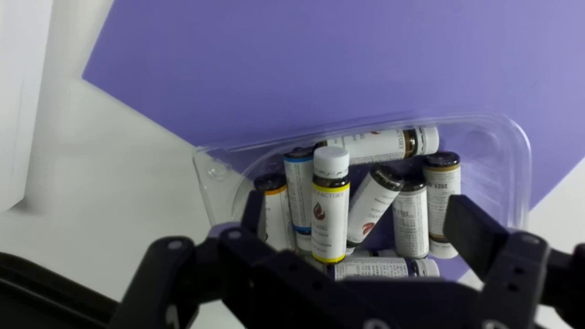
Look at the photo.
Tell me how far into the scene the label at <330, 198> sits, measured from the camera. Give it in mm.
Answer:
204 mm.
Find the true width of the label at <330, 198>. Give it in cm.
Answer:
2 cm.
